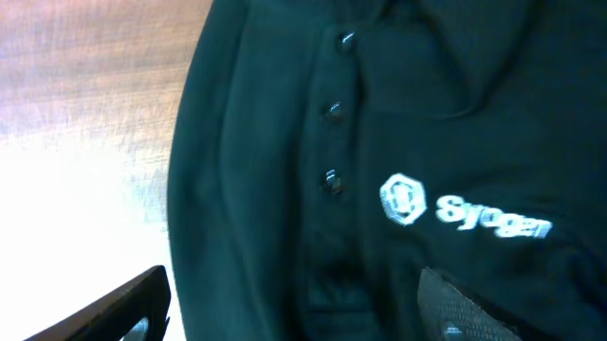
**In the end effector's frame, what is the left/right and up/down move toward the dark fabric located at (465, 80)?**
In the tool frame, pointing the fingers straight at the dark fabric located at (465, 80) calls for a shift of 8.5 centimeters right and 4.7 centimeters up.

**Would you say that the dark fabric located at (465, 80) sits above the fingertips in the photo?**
Yes.

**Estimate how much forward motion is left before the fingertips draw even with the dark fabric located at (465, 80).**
Around 9.2 centimeters to go.

